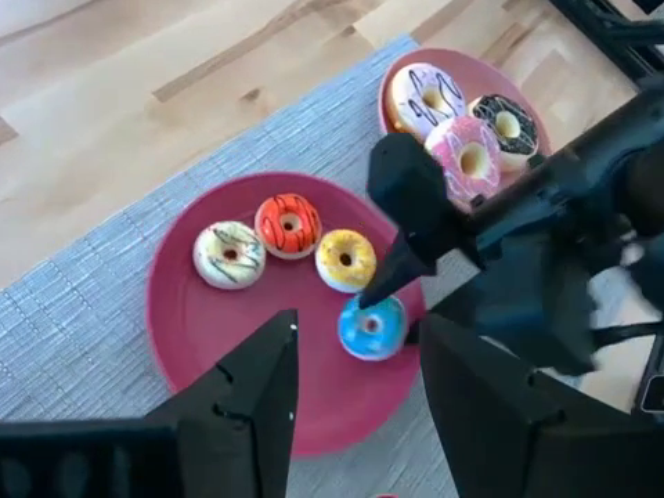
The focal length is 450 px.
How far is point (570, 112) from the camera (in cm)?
64.7
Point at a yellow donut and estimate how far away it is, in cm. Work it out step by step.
Pixel: (343, 255)
Edge pixels: (345, 230), (345, 292)
Size in the image = 292 - 230 = 62 px
Actual size ~ 5.1 cm
Distance from the camera = focal length * actual size / size in the image = 450 * 5.1 / 62 = 37.0 cm
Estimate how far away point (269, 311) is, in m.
0.34
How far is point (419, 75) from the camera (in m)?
0.46
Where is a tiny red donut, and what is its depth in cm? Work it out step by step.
Pixel: (288, 220)
Edge pixels: (264, 201), (312, 249)
Size in the image = sqrt((312 - 264)**2 + (249 - 201)**2) = 68 px
Actual size ~ 5.3 cm
Distance from the camera = focal length * actual size / size in the image = 450 * 5.3 / 68 = 35.1 cm
